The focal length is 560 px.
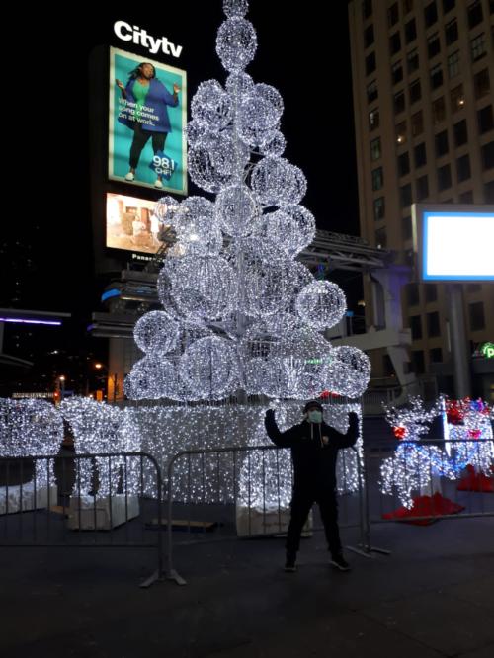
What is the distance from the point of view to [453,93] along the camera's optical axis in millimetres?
42594

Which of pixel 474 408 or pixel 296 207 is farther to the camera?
pixel 474 408

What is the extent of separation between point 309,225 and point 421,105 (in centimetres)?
4177

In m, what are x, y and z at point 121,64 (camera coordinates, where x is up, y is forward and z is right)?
(15.71, 33.53, -7.49)

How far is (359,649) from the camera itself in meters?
3.64

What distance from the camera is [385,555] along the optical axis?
5809 millimetres

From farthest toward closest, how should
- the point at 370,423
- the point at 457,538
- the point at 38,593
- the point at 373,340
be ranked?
the point at 373,340 → the point at 370,423 → the point at 457,538 → the point at 38,593

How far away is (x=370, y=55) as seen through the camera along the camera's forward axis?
170ft

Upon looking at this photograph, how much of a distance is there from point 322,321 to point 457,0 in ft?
143

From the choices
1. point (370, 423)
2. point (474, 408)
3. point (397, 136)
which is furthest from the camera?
point (397, 136)

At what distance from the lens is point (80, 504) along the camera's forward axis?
6.67 meters

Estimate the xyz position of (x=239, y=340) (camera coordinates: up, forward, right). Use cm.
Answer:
(-19, 966, -13)

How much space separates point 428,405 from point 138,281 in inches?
485

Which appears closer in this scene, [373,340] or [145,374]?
[145,374]

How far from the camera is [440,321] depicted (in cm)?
4234

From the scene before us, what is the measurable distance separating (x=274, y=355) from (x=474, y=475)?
3784 mm

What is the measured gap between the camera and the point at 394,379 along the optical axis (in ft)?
111

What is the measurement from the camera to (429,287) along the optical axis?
43938 mm

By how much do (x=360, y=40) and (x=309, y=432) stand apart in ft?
183

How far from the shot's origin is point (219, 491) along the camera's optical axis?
8.25 meters

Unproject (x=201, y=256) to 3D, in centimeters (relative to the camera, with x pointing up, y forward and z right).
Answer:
(113, 875, -71)

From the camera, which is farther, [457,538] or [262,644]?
[457,538]

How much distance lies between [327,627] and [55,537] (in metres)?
4.20
